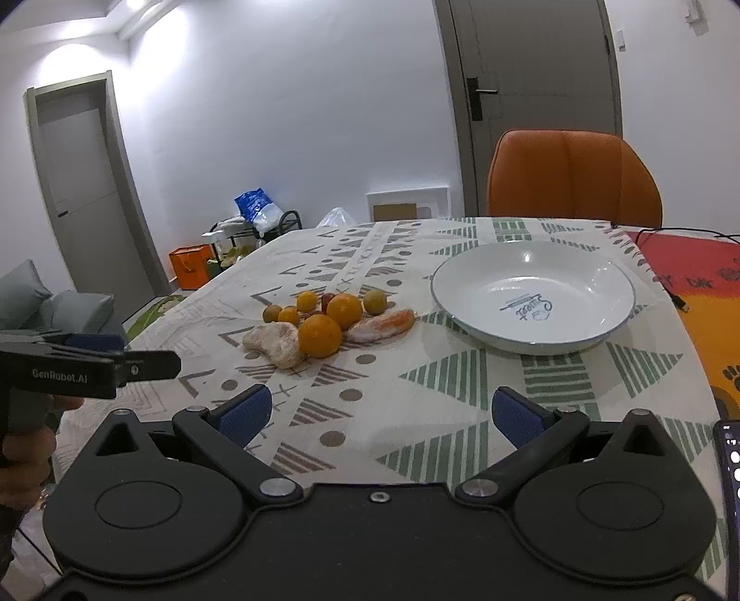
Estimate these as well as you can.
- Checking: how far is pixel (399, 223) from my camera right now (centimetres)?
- Close to 65 centimetres.
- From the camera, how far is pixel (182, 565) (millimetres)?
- The depth is 32 millimetres.
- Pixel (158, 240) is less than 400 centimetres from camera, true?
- Yes
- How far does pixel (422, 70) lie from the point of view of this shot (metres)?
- Pixel (422, 70) sits about 1.44 metres away.
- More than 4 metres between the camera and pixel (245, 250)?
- No
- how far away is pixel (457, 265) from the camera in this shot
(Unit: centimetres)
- The depth is 38 centimetres.
